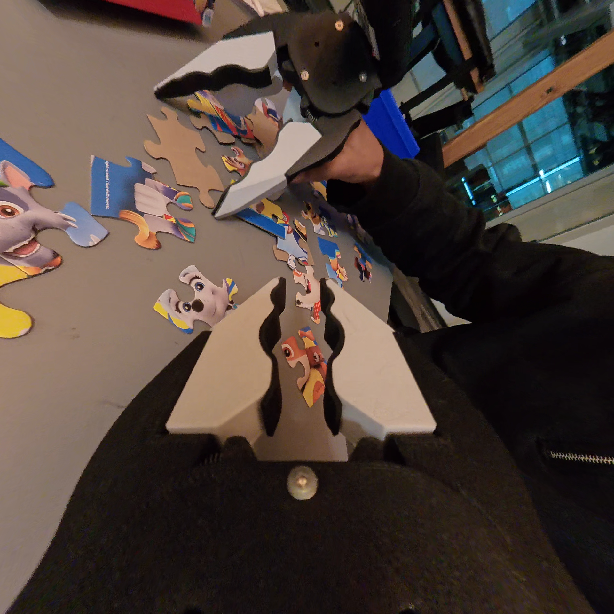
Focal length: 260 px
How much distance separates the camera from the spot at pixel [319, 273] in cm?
30.0 centimeters
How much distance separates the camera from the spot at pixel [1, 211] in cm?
11.7 centimeters
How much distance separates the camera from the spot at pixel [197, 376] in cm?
7.7 centimeters
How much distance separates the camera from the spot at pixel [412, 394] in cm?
7.2 centimeters
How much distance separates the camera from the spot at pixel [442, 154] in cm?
235.4 centimeters
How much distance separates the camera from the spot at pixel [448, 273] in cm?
40.7 centimeters
